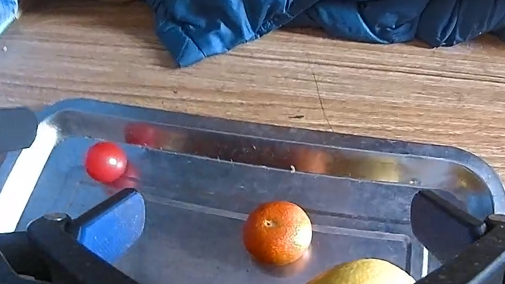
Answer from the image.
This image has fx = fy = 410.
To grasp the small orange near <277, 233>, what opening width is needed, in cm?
Around 3.4 cm
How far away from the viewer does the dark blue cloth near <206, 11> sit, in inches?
Around 11.6 in
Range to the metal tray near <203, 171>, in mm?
Around 238 mm
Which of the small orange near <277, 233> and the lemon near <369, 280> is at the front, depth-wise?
The lemon
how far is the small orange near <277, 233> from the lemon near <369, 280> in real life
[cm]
Around 5.8 cm
